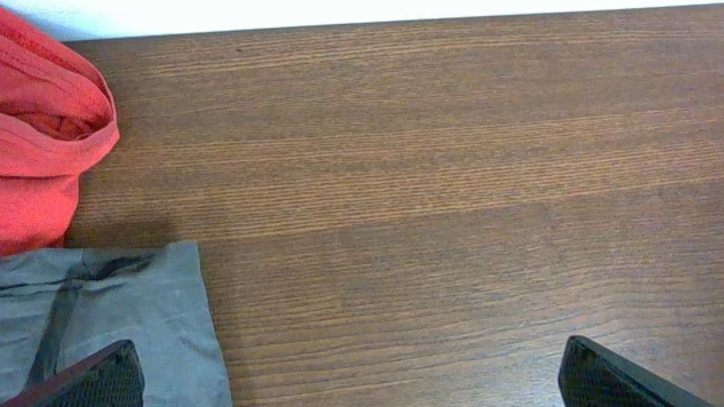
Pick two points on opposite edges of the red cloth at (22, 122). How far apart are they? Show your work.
Physical span ~ 13.8 cm
Edge pixels: (22, 22), (22, 250)
Apparent span = 250 - 22 = 228 px
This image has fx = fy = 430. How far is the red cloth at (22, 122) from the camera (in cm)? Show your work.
Depth = focal length * physical span / apparent span = 430 * 13.8 / 228 = 26.0 cm
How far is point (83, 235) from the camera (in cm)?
27.3
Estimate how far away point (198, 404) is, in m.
0.244
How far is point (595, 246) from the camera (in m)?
0.311
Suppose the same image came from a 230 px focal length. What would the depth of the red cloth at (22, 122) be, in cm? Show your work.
Depth = focal length * physical span / apparent span = 230 * 13.8 / 228 = 13.9 cm
